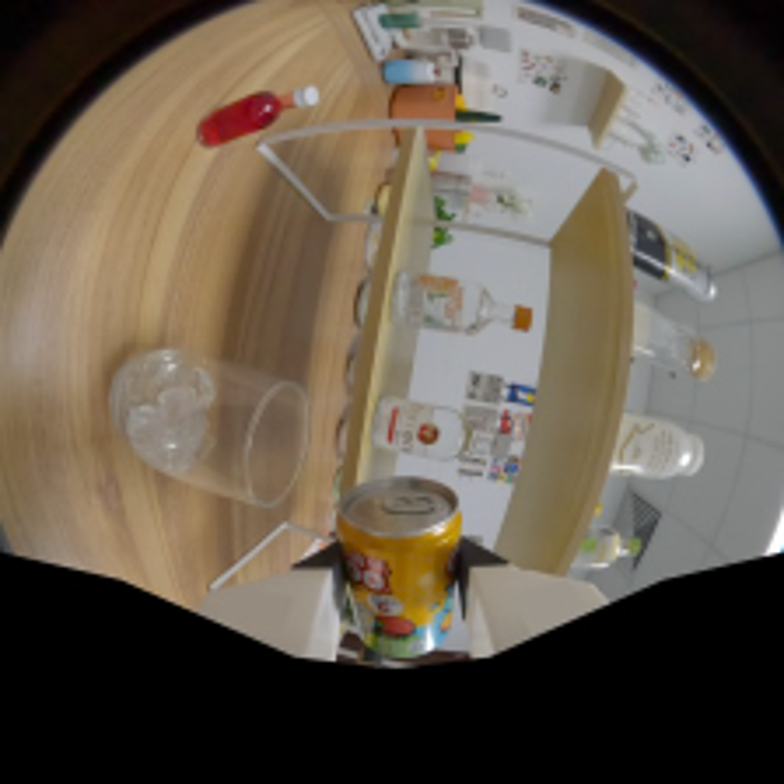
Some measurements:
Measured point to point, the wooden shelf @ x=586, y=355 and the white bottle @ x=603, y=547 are sixteen centimetres apart.
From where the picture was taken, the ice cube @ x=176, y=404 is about eleven centimetres away.
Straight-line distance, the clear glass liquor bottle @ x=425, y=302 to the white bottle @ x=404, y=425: eight centimetres.
